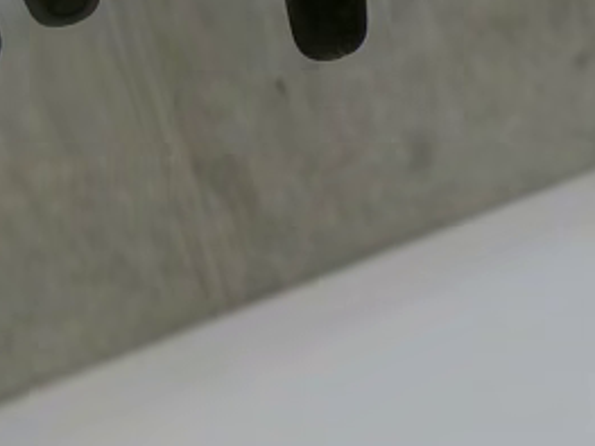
- Let me check the distance from the spot at pixel x=116, y=243 to the spot at pixel x=485, y=256. (in cm) Roughly is fine.
- roughly 27cm
- Now determine: the spot at pixel x=367, y=64 or the spot at pixel x=387, y=315, which is farther from the camera?
- I'd go with the spot at pixel x=367, y=64.
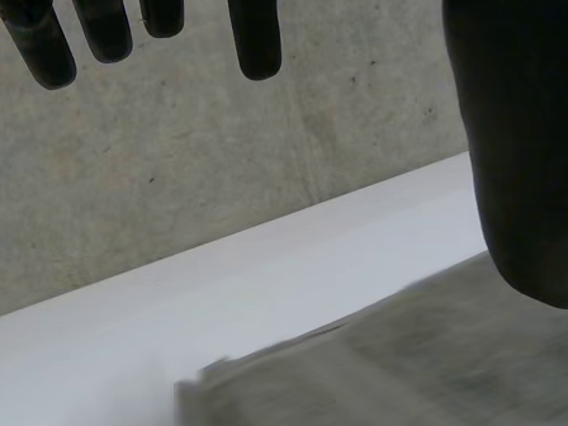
- Let me check the distance from the spot at pixel x=0, y=146 to the spot at pixel x=38, y=212. (in cm) Roughly is fine.
- roughly 9cm
